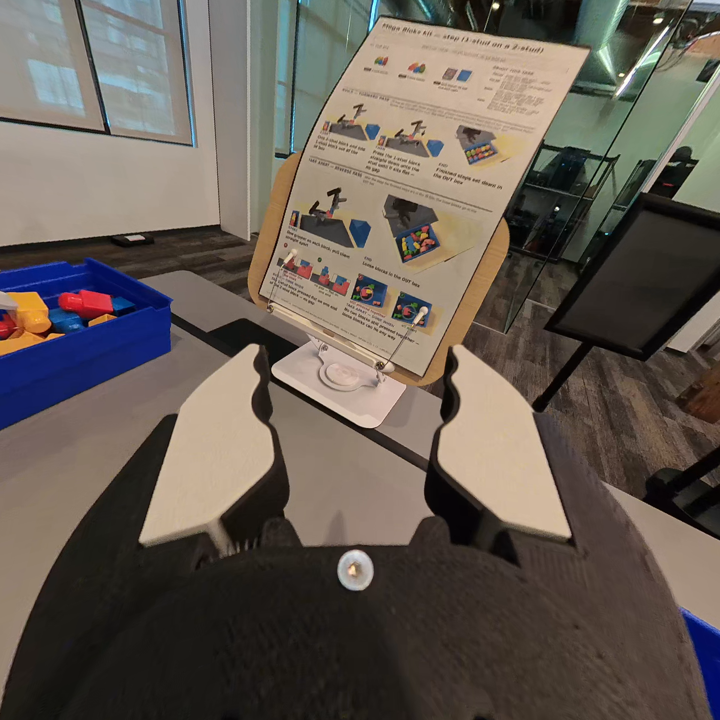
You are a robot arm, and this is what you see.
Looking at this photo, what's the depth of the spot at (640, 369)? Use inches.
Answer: Roughly 105in
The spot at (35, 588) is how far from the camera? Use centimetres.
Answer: Roughly 26cm
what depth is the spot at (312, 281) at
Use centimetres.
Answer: Roughly 44cm
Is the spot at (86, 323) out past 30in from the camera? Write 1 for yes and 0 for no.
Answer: 0
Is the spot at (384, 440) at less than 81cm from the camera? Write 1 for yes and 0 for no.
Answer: 1
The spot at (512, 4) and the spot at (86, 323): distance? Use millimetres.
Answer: Roughly 6741mm
